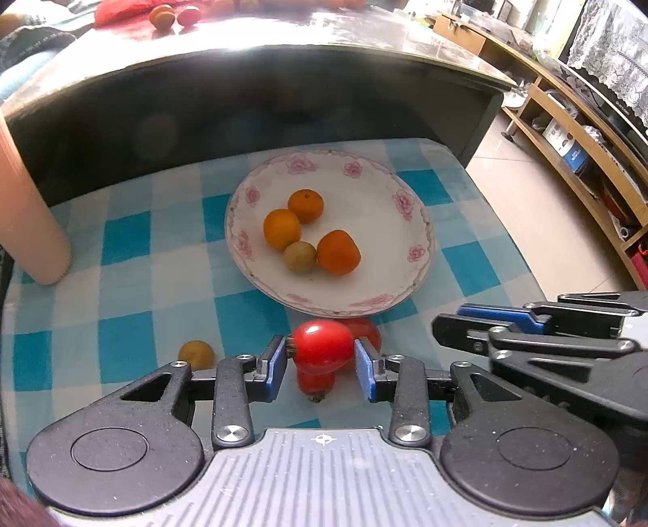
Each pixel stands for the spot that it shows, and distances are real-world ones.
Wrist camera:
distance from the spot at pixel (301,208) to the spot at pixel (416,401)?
Straight line: 21.7cm.
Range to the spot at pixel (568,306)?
I'd say 12.4cm.
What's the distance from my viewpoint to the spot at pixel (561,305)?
About 12.7cm.
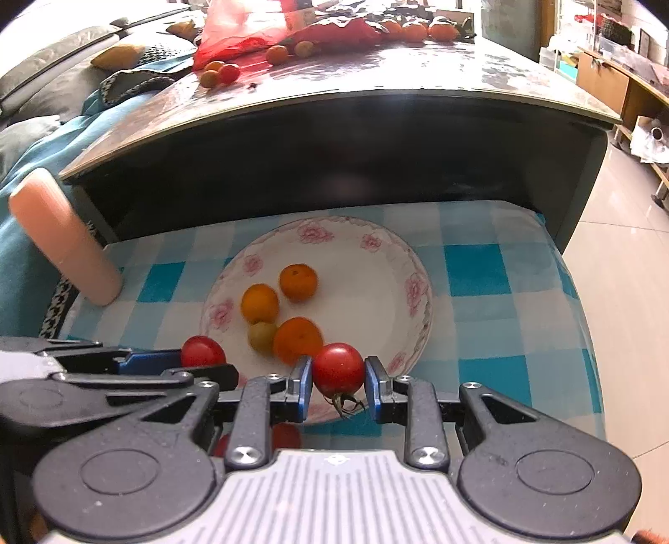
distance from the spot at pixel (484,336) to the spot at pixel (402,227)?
Straight line: 13.3cm.
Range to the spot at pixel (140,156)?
I'd say 26.2cm.
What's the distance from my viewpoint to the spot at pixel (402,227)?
About 29.7cm.
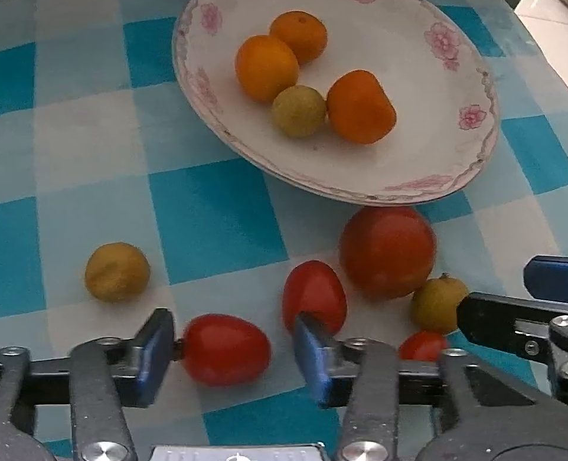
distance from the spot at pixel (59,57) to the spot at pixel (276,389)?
Straight line: 22.0cm.
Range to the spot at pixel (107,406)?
I'd say 7.3cm.
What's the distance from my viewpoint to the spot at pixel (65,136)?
About 20.5cm.
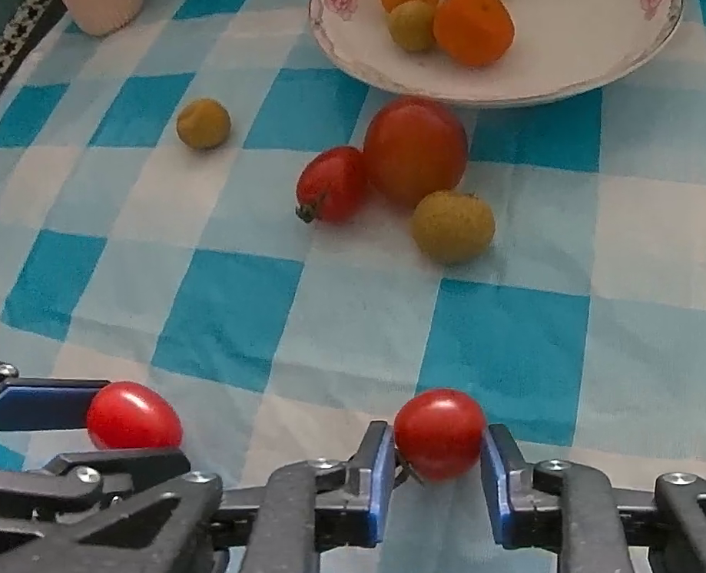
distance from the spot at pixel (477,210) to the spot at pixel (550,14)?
Straight line: 13.8cm.
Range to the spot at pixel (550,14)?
I'd say 25.8cm.
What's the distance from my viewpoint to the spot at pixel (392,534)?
About 17.5cm.
